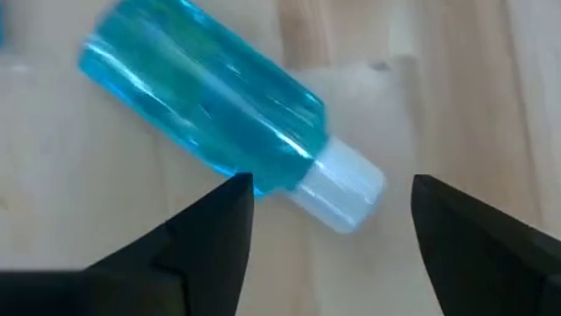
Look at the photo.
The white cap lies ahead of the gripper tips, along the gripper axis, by 0.3 inches.
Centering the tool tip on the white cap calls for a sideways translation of 0.1 inches right.
